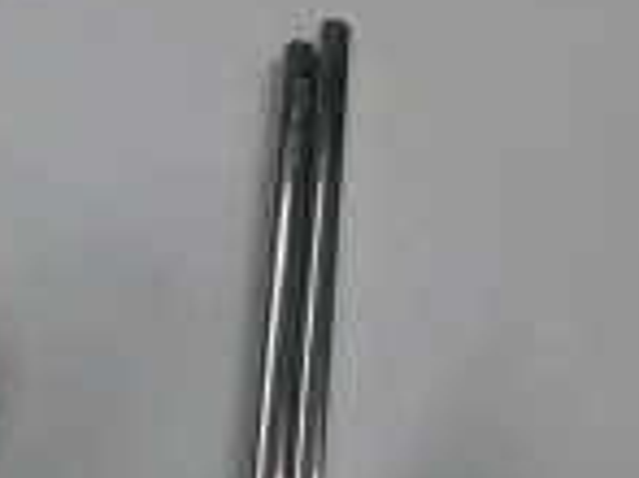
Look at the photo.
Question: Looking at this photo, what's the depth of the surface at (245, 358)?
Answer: I'd estimate 16.0 centimeters.

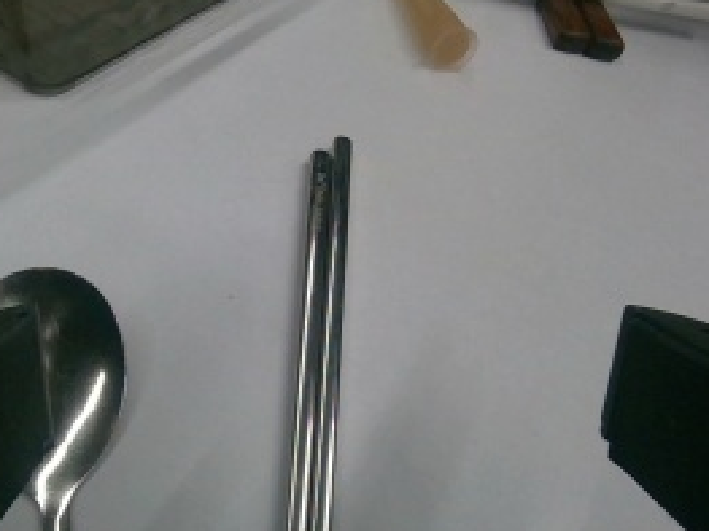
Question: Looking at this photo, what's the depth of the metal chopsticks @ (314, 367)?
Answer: I'd estimate 15.5 centimeters.

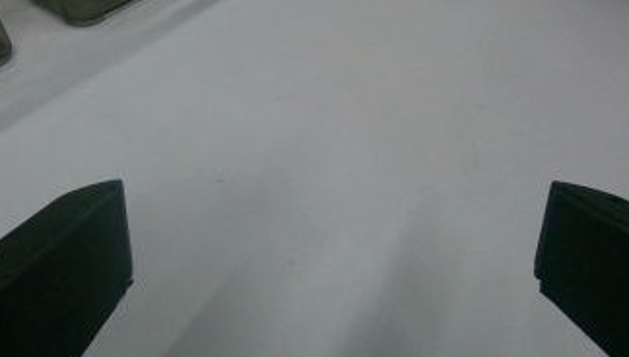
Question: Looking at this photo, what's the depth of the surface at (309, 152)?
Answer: I'd estimate 16.6 centimeters.

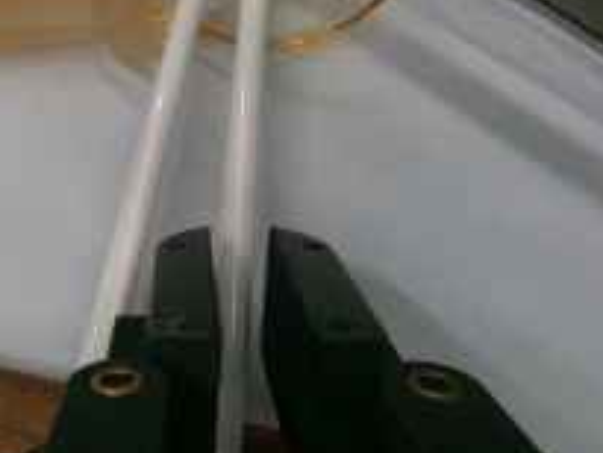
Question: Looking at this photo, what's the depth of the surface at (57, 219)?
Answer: I'd estimate 11.9 centimeters.

